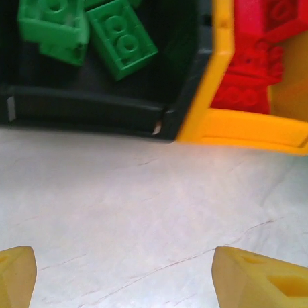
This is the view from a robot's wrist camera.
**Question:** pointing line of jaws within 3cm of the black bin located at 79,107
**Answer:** No

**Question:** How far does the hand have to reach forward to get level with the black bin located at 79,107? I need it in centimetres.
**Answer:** 8.7cm

